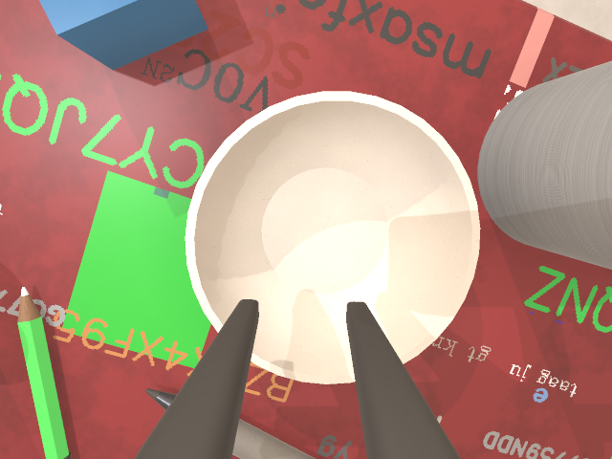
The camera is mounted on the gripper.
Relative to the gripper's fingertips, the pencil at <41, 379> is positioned 11cm left, 5cm down and 2cm forward.
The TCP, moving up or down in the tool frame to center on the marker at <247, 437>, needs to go 8cm down.
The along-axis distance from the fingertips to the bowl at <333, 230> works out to 5cm.
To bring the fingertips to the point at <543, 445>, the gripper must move 12cm right, 10cm down and 4cm forward.
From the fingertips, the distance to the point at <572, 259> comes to 14cm.
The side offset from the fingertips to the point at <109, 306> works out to 8cm left.
